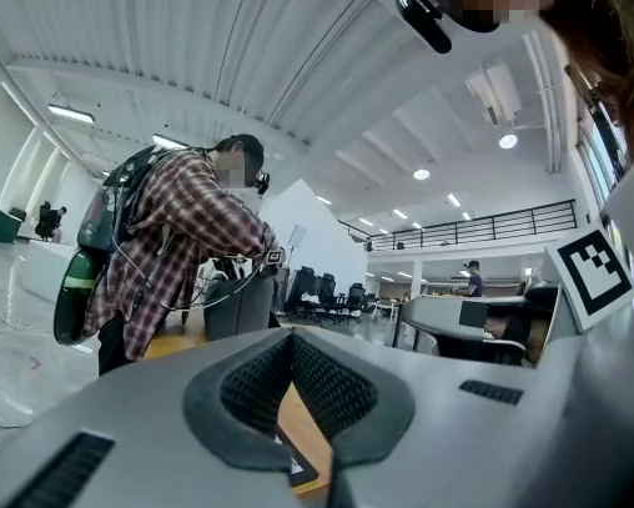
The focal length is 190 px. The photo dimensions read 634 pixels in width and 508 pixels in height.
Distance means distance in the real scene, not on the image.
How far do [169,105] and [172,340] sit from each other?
9.728ft

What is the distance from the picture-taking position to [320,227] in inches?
180.58

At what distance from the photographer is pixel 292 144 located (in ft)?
7.509

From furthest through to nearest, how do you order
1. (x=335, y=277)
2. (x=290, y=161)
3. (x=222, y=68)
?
(x=335, y=277) > (x=290, y=161) > (x=222, y=68)

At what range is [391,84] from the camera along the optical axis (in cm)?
129.2

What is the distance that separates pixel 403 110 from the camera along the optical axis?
2.344 meters

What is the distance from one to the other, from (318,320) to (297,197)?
277.2cm

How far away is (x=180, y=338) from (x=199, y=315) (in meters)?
0.357

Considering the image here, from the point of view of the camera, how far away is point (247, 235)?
45.0 centimetres

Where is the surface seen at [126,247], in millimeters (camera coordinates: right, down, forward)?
(-539, -5, 381)

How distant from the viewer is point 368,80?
55.06 inches

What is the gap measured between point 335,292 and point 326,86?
170.26 inches

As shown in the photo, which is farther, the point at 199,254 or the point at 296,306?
the point at 296,306

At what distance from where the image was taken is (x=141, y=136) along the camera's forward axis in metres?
2.169

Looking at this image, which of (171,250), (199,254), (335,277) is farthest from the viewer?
(335,277)

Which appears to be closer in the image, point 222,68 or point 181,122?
point 222,68

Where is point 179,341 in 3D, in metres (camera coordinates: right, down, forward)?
(-0.437, 0.298, 0.494)

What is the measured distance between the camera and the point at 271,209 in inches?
144.54

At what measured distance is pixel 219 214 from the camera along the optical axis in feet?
1.308

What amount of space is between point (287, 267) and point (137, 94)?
3.937 meters

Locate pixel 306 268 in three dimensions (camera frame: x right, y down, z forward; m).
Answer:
(-0.223, 0.322, 4.022)

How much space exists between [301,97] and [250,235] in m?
2.073
